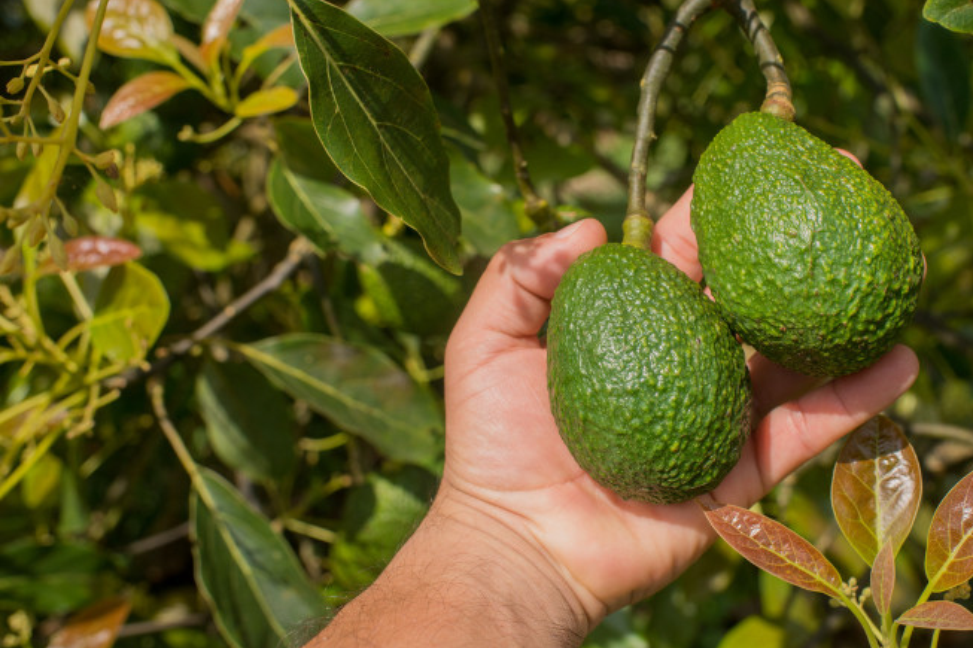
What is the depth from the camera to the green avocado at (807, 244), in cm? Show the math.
Opposite edges: (801, 126), (801, 373)
Physical span across the view ≈ 8.2 cm
Span in pixels = 373 - 126 = 247 px
Focal length ≈ 1550 px
Distance = focal length · physical span / span in pixels = 1550 · 8.2 / 247 = 51.5 cm
